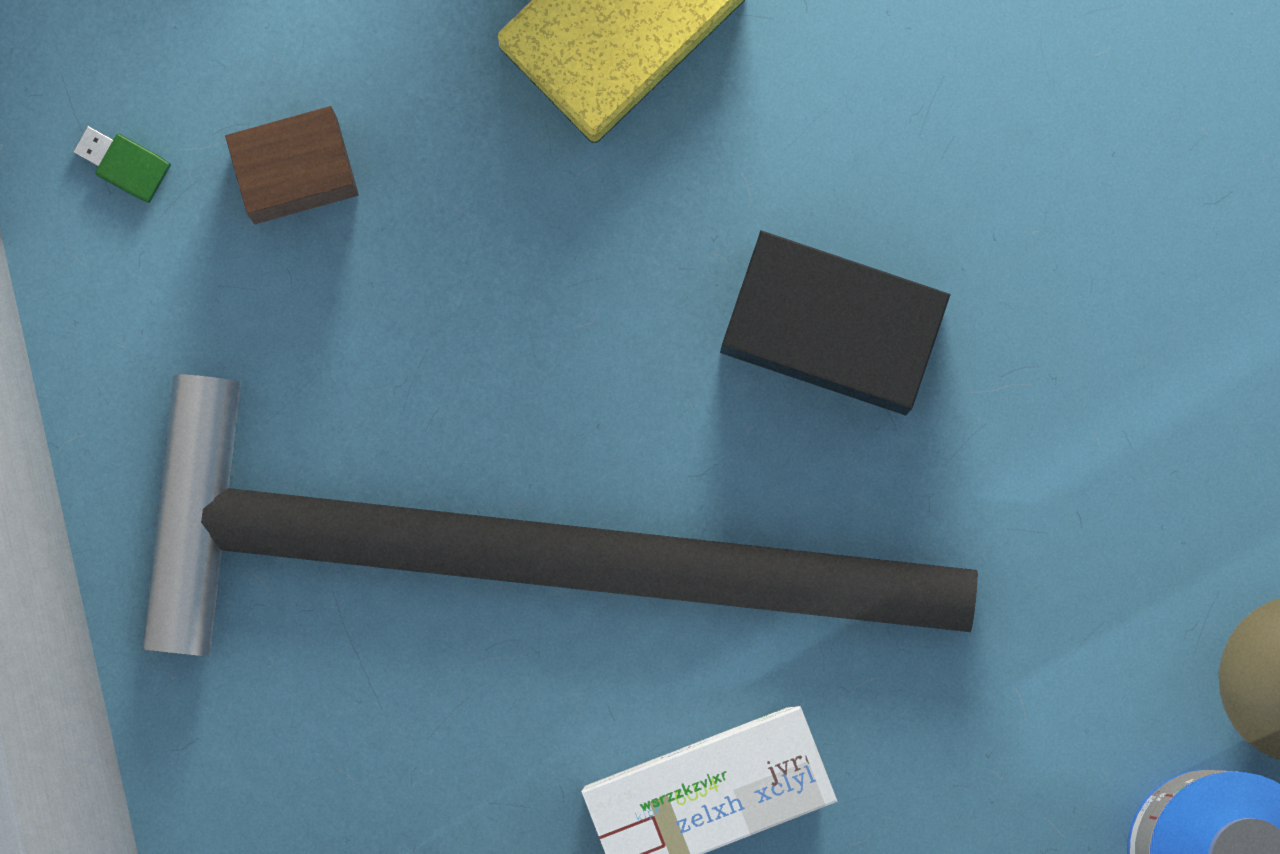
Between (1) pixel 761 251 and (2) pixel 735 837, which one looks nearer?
(2) pixel 735 837

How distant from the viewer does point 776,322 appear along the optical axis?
2.186 metres

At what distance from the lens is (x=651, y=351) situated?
2240mm

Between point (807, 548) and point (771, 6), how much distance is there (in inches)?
8.60

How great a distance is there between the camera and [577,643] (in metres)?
2.234

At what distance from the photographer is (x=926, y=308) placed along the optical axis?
7.175 ft

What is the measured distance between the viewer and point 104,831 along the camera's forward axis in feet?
6.936

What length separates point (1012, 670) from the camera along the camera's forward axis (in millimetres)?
2234

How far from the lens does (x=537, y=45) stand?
221.1cm

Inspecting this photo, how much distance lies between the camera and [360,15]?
2.247 m

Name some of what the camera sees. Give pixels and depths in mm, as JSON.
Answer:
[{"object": "hammer", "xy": [483, 547], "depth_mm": 2210}, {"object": "box", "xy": [834, 323], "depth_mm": 2186}]

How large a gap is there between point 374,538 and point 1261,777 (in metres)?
0.364

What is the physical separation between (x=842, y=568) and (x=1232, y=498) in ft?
0.529

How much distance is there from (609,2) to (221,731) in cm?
32.9

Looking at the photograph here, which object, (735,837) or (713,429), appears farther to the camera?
(713,429)

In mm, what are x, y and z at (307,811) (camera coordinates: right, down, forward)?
(-133, 153, 2230)

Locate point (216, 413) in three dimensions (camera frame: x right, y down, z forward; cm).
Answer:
(-16.8, -0.5, 221.4)
